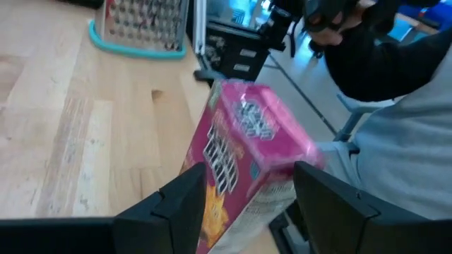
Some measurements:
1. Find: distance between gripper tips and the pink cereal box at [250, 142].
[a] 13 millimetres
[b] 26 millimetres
a
